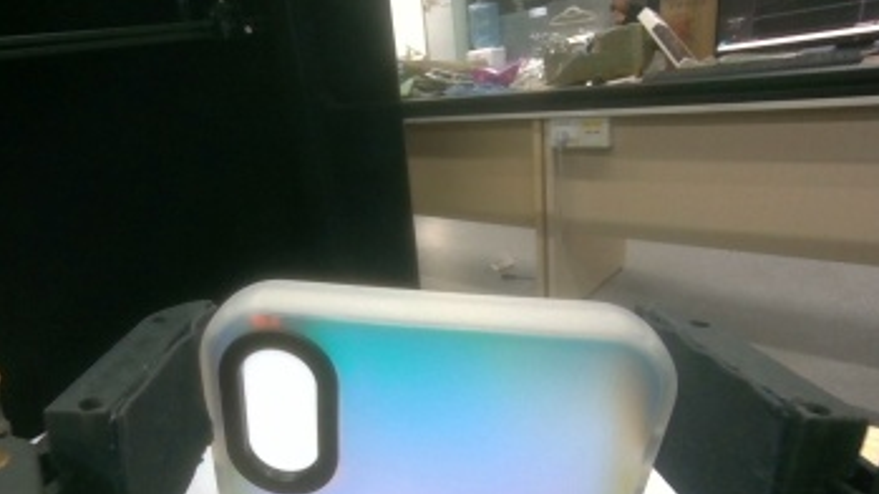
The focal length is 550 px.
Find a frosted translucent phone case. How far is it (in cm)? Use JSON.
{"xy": [494, 407], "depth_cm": 8.0}
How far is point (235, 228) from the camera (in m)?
1.428
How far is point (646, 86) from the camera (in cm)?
94.0
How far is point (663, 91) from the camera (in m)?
0.926
